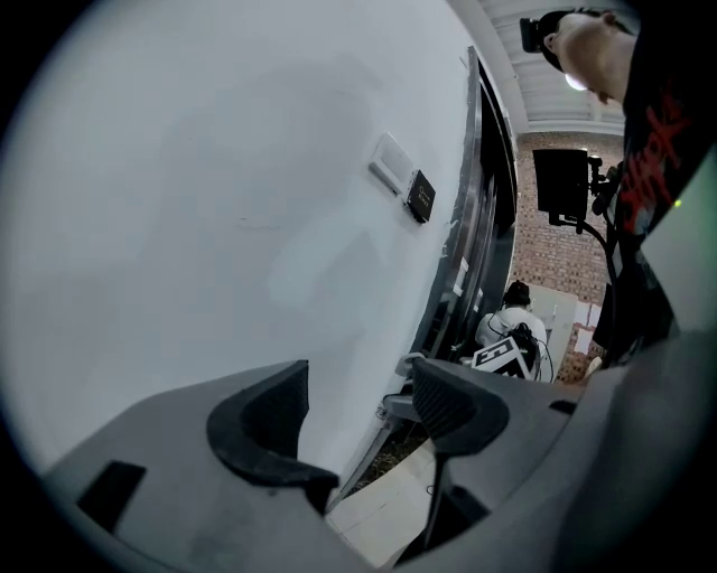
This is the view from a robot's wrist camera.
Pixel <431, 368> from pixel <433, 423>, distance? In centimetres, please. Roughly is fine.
Approx. 3 centimetres.
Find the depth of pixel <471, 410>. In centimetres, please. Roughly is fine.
Approx. 4 centimetres.
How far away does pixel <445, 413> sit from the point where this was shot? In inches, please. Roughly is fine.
Approx. 2 inches.
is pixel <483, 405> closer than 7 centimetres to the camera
Yes.
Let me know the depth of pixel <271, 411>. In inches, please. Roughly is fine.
Approx. 2 inches.
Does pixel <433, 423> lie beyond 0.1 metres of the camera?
No.
